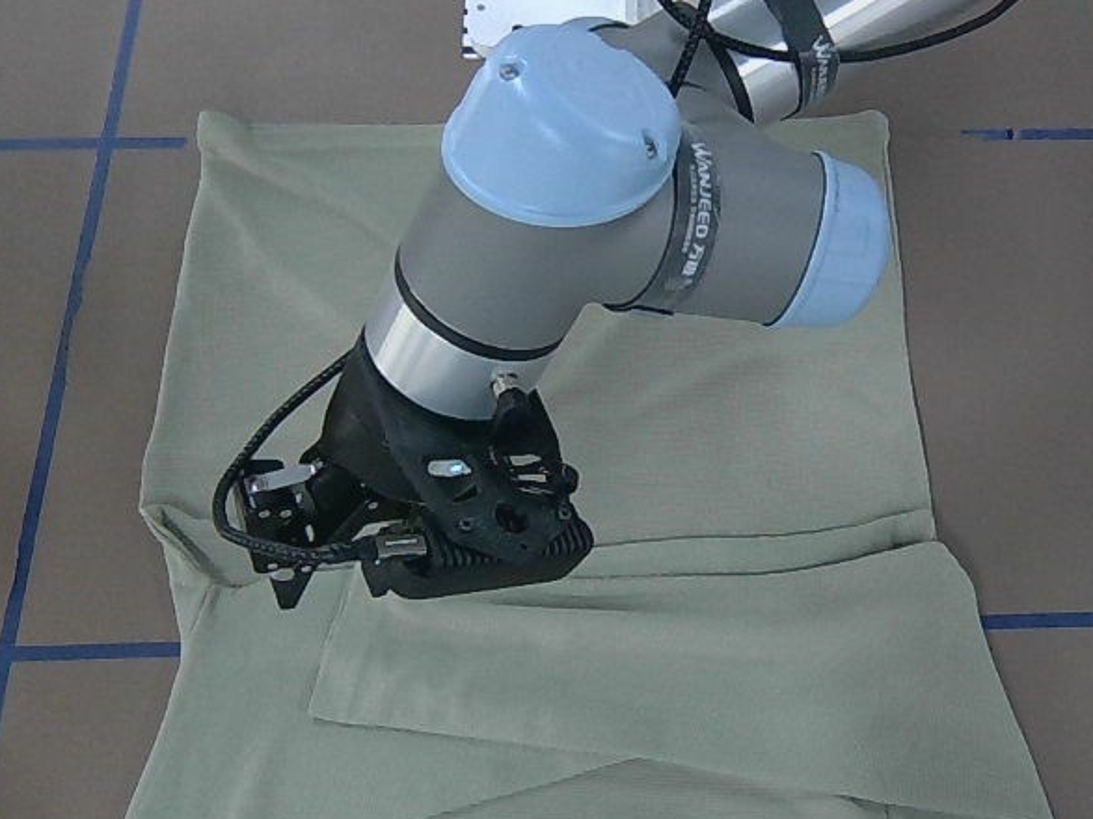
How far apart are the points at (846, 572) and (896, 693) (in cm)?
8.4
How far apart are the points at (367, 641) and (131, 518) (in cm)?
18.6
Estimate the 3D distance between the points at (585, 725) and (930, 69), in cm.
59.9
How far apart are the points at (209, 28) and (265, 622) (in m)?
0.51
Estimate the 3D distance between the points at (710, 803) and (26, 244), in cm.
63.5
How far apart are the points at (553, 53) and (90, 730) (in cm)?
56.6
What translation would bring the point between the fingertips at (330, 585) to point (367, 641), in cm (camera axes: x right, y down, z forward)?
-2.0, 4.9, 14.3
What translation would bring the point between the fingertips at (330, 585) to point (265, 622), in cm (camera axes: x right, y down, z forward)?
-8.5, 3.7, 14.4
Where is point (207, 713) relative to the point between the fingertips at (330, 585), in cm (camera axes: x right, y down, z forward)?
-11.2, 9.0, 11.8
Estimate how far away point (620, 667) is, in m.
0.82
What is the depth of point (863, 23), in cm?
62.6
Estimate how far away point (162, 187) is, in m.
0.96
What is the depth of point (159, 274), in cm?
92.9
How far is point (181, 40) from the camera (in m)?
1.02
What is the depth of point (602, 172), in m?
0.44
